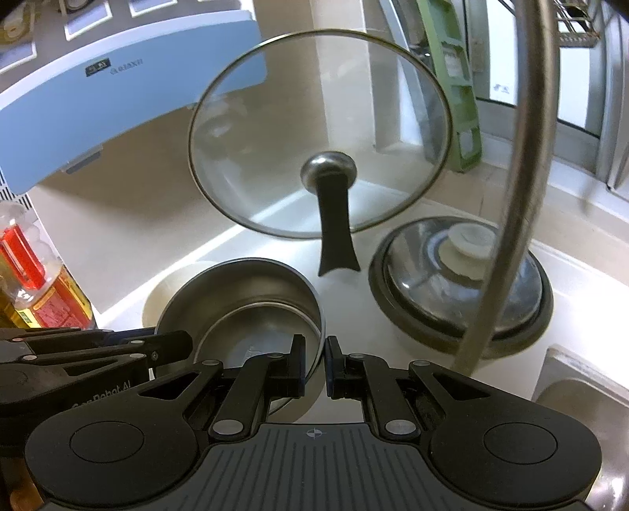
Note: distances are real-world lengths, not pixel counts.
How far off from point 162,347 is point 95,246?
0.248 m

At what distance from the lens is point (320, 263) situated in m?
0.409

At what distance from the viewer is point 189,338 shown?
0.168 metres

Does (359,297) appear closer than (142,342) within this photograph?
No

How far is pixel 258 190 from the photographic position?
45.0 centimetres

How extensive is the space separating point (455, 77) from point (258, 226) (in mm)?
374

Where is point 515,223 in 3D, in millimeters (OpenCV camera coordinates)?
(81, -19, 94)

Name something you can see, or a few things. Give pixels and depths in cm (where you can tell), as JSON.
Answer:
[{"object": "sink", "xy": [582, 389]}, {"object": "cream bowls", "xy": [155, 295], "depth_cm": 29.2}]

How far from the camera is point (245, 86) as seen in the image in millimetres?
276

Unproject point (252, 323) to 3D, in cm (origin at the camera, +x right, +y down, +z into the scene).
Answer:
(-4.0, 3.6, 19.7)

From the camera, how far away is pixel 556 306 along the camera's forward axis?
0.307 m

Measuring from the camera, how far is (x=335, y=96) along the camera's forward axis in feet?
1.444

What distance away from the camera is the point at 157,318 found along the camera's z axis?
288 millimetres

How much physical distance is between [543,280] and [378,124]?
346 mm

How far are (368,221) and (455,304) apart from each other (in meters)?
0.270

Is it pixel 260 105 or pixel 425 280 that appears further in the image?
pixel 260 105

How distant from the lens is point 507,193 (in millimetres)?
93

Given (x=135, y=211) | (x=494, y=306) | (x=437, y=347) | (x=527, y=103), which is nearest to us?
(x=527, y=103)
